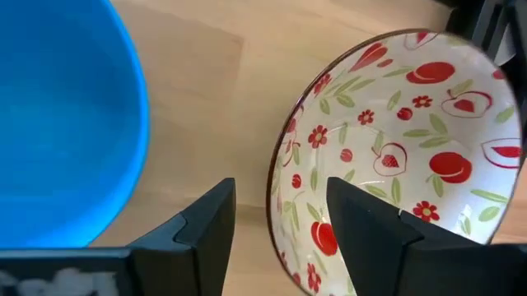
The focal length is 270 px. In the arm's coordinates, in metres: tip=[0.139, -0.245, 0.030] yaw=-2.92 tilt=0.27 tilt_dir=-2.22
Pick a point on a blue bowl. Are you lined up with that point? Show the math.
Blue bowl: pixel (74, 99)
Spot straight below the gripper: (266, 167)
Gap right in the picture: about -0.088 m
Gap up in the picture: about 0.036 m
Picture right, in the arm's axes = (cos(yaw), sin(yaw)) = (cos(-2.92), sin(-2.92)) = (-0.976, -0.220)
Picture up, in the arm's axes = (-sin(yaw), cos(yaw)) = (0.220, -0.976)
Move = gap right * picture right + gap up * picture up = -0.088 * (-0.976, -0.220) + 0.036 * (0.220, -0.976) = (0.094, -0.016) m
Target = tip + move = (0.139, -0.245) + (0.094, -0.016) = (0.233, -0.261) m
Length of the move = sqrt(0.094^2 + (-0.016)^2) = 0.095 m
Lined up (within 0.02 m)? 0.095 >= 0.02, so no
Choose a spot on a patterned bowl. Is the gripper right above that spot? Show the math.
Patterned bowl: pixel (401, 126)
Spot straight below the gripper: (266, 167)
Gap right in the picture: about 0.074 m
Gap up in the picture: about 0.022 m
Picture right, in the arm's axes = (cos(yaw), sin(yaw)) = (cos(-2.92), sin(-2.92)) = (-0.976, -0.220)
Picture up, in the arm's axes = (-sin(yaw), cos(yaw)) = (0.220, -0.976)
Move = gap right * picture right + gap up * picture up = 0.074 * (-0.976, -0.220) + 0.022 * (0.220, -0.976) = (-0.067, -0.038) m
Target = tip + move = (0.139, -0.245) + (-0.067, -0.038) = (0.072, -0.283) m
Length of the move = sqrt((-0.067)^2 + (-0.038)^2) = 0.077 m
Lined up (within 0.02 m)? 0.077 >= 0.02, so no
